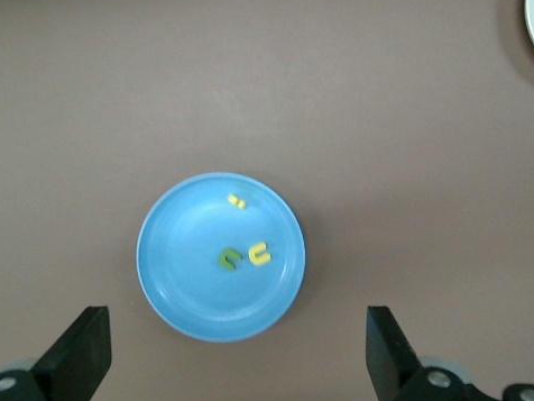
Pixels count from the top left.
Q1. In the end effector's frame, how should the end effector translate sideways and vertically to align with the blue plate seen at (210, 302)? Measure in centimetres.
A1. Left: 5.9 centimeters and down: 15.4 centimeters

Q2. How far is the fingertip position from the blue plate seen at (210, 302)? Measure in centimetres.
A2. Approx. 38.9 centimeters

